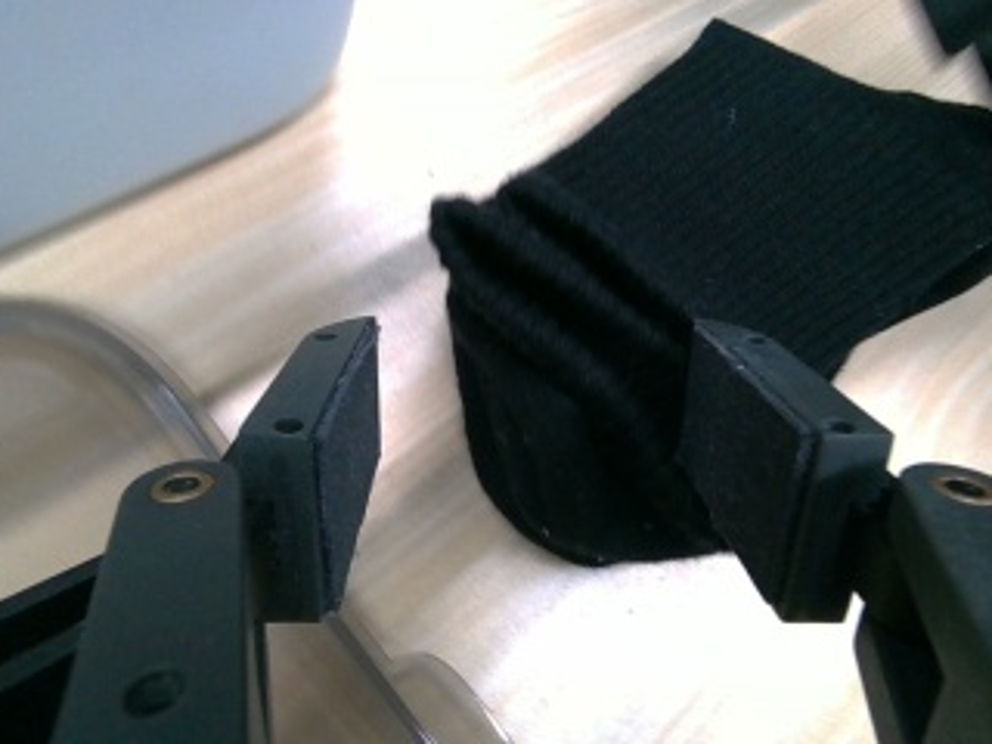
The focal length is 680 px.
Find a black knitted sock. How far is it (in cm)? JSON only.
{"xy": [785, 203], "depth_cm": 15.0}
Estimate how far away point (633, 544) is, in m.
0.135
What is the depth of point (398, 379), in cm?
13.7
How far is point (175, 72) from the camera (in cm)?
11.1
